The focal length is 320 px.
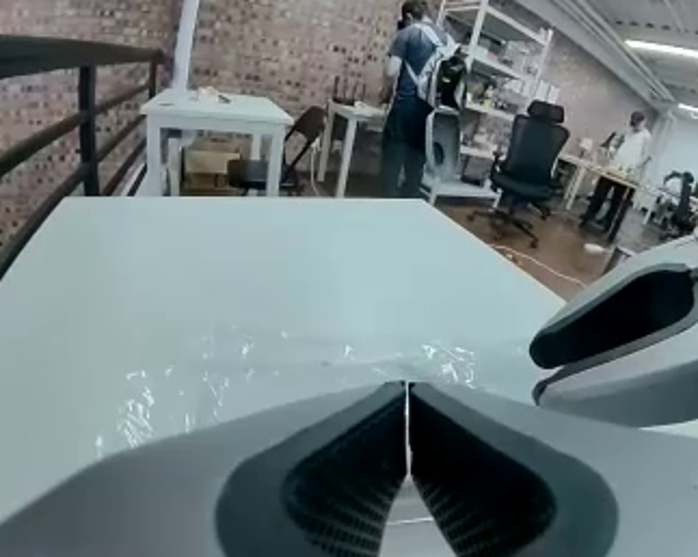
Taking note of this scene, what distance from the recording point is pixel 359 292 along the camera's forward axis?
34.5cm

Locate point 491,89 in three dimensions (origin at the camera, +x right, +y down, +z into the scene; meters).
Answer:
(1.287, -1.742, 2.498)

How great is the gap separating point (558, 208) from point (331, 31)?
352.8cm

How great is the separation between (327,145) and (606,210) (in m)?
3.519

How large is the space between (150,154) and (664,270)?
149.4 cm

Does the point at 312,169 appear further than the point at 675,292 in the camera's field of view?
Yes

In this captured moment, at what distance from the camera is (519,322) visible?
0.329 meters

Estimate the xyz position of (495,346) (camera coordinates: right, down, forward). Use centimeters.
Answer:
(14.0, 7.0, 29.7)

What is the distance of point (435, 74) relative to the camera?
1.581 metres

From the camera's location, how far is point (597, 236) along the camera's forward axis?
10.020 feet

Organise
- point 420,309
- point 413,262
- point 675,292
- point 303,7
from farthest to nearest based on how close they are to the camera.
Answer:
point 303,7 → point 413,262 → point 420,309 → point 675,292

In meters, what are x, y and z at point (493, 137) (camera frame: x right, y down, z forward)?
(1.536, -1.511, 3.051)

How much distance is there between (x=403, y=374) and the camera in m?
0.261

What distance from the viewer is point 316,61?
2388 millimetres

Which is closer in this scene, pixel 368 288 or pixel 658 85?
pixel 368 288

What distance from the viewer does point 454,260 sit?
0.429 meters

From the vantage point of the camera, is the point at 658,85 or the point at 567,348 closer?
the point at 567,348

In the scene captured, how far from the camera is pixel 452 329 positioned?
1.025ft

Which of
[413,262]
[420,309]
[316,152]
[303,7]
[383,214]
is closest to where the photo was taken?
[420,309]

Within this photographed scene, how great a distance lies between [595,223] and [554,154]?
1750 mm

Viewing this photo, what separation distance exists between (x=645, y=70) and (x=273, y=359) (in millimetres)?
6152

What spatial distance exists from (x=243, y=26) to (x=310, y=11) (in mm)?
554

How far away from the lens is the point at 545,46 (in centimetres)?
221.4
